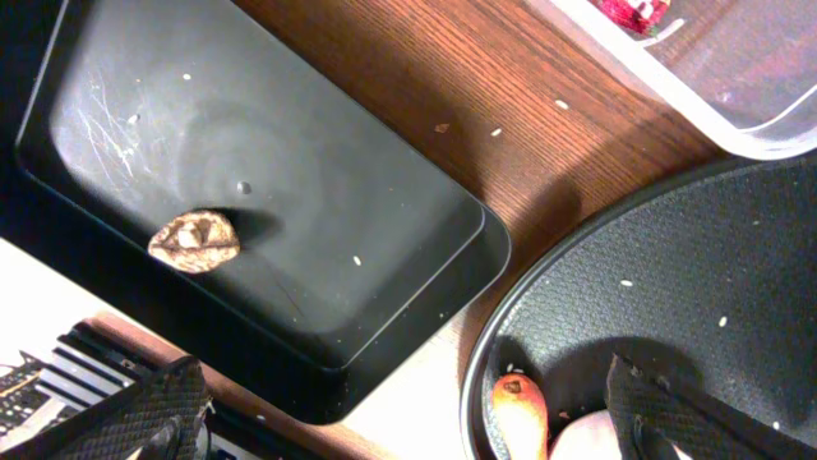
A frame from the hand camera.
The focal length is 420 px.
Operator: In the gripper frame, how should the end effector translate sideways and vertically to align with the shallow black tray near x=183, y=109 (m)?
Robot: 0.13m left / 0.03m up
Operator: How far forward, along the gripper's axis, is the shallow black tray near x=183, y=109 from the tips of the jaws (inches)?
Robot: 6in
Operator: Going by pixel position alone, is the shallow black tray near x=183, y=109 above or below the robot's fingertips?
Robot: above
